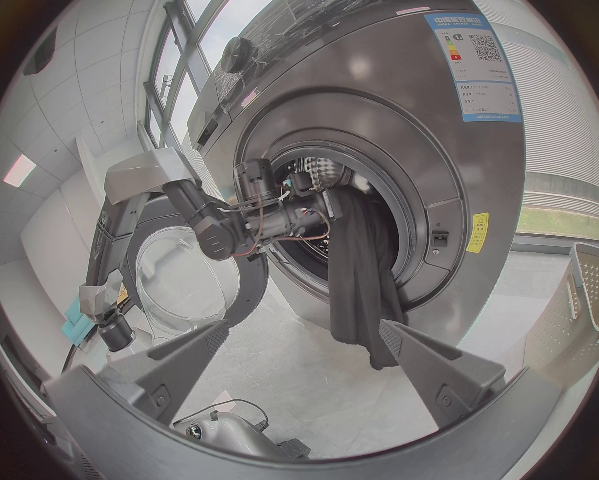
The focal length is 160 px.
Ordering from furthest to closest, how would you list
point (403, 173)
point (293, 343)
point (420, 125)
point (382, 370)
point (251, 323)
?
point (251, 323) > point (293, 343) > point (382, 370) > point (403, 173) > point (420, 125)

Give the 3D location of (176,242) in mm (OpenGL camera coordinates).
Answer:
(-293, -5, -331)

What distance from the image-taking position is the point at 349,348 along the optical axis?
49.5 cm

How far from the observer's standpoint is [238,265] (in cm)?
40.6

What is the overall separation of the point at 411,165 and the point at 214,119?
34.0 cm

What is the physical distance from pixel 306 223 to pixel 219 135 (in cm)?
25.9

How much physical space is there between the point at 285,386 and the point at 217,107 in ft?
2.588

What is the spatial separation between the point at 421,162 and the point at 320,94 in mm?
133

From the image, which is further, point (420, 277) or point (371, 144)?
point (420, 277)

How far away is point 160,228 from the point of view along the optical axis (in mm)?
314

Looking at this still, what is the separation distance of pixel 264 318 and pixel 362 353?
48.6 centimetres

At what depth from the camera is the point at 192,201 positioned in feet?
0.630

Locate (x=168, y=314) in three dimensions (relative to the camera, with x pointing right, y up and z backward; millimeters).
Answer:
(-394, -222, -378)

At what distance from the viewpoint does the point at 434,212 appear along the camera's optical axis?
0.156 meters

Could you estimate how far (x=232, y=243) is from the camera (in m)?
0.214

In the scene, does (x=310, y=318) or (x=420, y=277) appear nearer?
(x=420, y=277)

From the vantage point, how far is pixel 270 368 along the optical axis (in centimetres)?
52.8

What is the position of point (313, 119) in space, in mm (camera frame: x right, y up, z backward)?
(17, 151, -174)

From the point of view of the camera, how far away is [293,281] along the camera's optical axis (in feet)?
1.585

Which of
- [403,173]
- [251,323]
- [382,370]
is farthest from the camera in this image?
[251,323]

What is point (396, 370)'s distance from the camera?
36.7 centimetres

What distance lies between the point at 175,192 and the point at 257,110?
0.544ft
